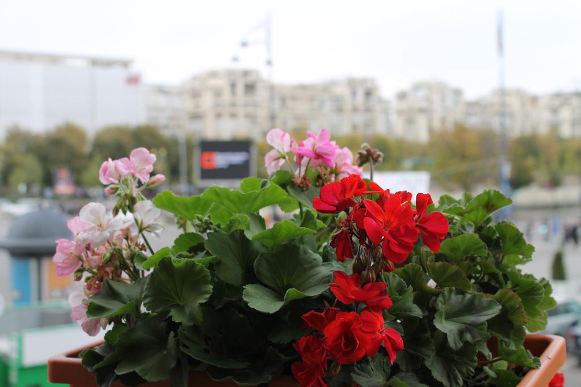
Input: Any idea how wide the red geranium flower at (391, 226) is, in m?
Output: I'd put it at 0.051 m.
Input: At what distance from the camera does the red geranium flower at (391, 226) appear, in m?
Output: I'd say 0.782 m.
Input: Tell me the distance from the viewpoint to the green leaf at (287, 277). [m]
Output: That's 0.793 m.
